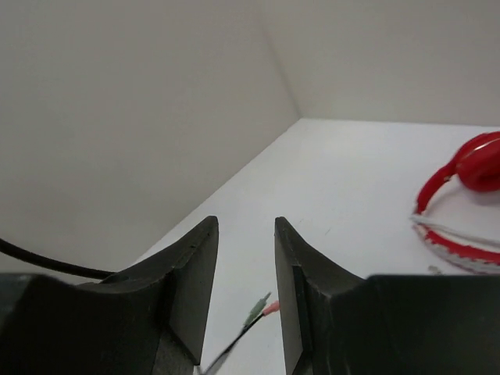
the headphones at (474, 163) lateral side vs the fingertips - Right
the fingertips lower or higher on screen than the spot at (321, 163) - Lower
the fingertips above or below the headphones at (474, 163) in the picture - Below
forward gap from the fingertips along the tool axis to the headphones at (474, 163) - 188 millimetres
